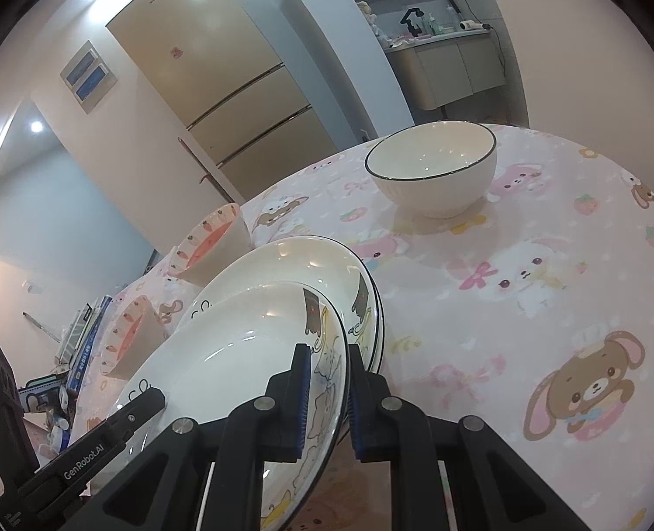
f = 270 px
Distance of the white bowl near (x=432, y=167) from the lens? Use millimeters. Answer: 241 mm
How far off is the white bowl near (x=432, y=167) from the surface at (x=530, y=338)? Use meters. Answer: 0.185 m
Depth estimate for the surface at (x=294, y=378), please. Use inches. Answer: 3.5 in
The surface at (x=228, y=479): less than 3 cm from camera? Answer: No
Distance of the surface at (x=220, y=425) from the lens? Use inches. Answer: 2.6 in
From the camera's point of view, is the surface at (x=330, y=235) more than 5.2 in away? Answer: Yes
